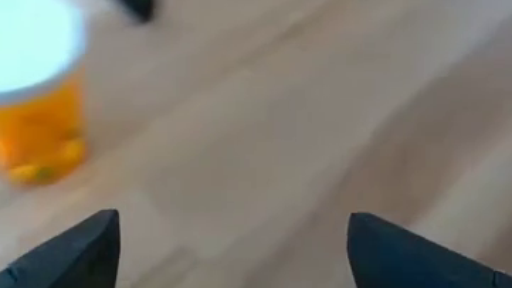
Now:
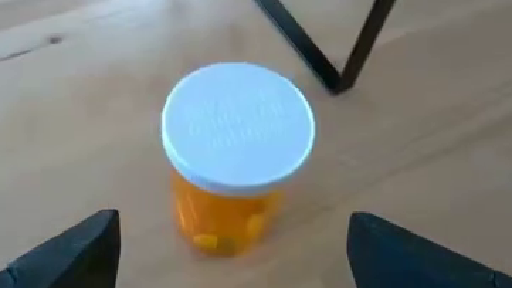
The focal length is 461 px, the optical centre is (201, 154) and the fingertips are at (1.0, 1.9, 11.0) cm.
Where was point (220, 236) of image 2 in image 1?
[38, 165]
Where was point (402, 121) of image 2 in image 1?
[208, 40]
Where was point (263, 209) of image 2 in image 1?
[75, 133]
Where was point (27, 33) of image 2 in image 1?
out of view
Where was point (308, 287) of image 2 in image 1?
[131, 197]
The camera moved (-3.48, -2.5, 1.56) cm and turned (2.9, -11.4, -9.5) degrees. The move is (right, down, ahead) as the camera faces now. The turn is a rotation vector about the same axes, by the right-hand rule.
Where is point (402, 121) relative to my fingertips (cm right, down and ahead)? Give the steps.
Same point in image 1: (208, 40)
Lens distortion: small
With the camera's turn undone = (208, 40) rotated by (-2.9, 11.4, 9.5) degrees = (318, 72)
Parallax in x = 318 - 402 = -84 px
Pixels from centre = 318 - 201 = 117 px
Depth = (focal length * move right - pixels from centre * move ahead) / parallax = (461 * (-3.48) - 117 * 1.56) / (-84) = (-1604.28 - 182.52) / (-84) = -1786.8 / (-84) = 21.3 cm
Right of the camera = (x - centre x) * depth / focal length = (402 - 201) * 21.3 / 461 = 9.3 cm
Down from the camera = (y - centre y) * depth / focal length = (121 - 154) * 21.3 / 461 = -1.5 cm
From the fingertips = (right, down, depth) - fingertips = (9.3, -1.5, 21.3) - (1.0, 1.9, 11.0) = (8.3, -3.4, 10.3) cm
Between the fingers? no
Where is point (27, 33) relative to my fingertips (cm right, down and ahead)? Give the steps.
Same point in image 1: out of view, so can't triangulate
Estimated depth: about 23.3 cm
Right of the camera = (x - centre x) * depth / focal length = (27 - 201) * 23.3 / 461 = -8.8 cm
Down from the camera = (y - centre y) * depth / focal length = (33 - 154) * 23.3 / 461 = -6.1 cm
From the fingertips = (right, down, depth) - fingertips = (-8.8, -6.1, 23.3) - (1.0, 1.9, 11.0) = (-9.8, -8.0, 12.3) cm
Between the fingers? no
